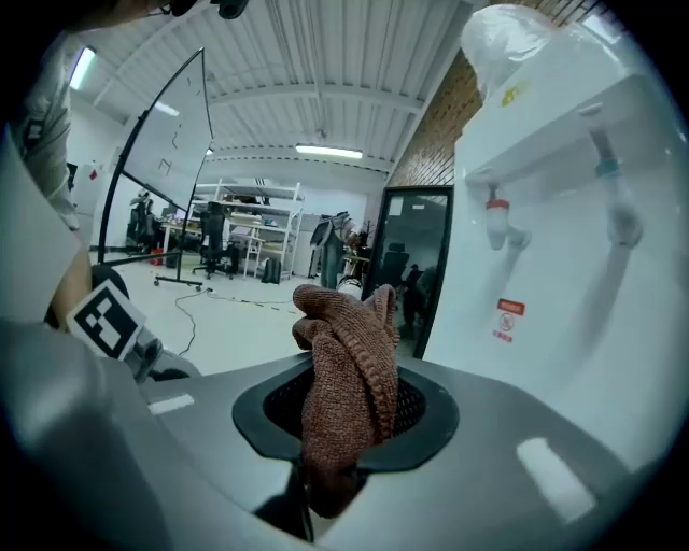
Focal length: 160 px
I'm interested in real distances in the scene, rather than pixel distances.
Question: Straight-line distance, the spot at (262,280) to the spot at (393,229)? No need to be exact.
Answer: 2768 mm.

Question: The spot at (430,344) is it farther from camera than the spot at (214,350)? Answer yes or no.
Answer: No.

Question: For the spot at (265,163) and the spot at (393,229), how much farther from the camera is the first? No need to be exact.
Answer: 2605 mm.

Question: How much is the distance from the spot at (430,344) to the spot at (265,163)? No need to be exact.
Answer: 4819 mm.

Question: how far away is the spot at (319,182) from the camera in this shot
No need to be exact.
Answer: 3644 mm.

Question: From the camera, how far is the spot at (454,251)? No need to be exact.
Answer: 201 mm.

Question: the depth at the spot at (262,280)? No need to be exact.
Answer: 2847 mm.

